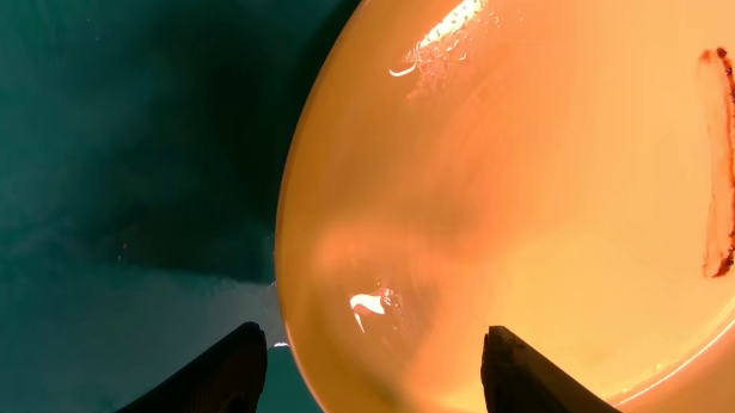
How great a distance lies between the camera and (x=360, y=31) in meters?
0.092

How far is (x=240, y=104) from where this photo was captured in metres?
0.096

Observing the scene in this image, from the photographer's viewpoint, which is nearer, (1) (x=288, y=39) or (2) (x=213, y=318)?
(1) (x=288, y=39)

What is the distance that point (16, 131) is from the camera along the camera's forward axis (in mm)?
91

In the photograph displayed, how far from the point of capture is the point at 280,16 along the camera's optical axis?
3.59 inches

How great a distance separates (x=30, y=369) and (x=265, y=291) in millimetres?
68

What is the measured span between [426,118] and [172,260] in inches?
3.07

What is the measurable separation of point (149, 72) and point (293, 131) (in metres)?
0.035

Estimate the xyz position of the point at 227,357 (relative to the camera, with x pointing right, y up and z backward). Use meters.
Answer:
(-0.027, -0.029, -0.074)

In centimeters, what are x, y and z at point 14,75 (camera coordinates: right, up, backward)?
(-7.8, 2.9, -8.7)

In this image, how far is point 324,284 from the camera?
0.109m

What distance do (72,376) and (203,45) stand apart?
10.1 cm

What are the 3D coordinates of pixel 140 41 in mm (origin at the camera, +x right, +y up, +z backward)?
(-52, 38, -88)

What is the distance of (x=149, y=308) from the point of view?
11.0 cm

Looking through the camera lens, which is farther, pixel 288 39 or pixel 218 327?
pixel 218 327

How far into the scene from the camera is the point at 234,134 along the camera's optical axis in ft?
0.322

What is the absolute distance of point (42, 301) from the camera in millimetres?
104

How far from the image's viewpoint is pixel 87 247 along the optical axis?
10.1 centimetres

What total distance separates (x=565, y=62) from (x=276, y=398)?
0.131 metres

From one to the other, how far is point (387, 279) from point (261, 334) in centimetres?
3.7
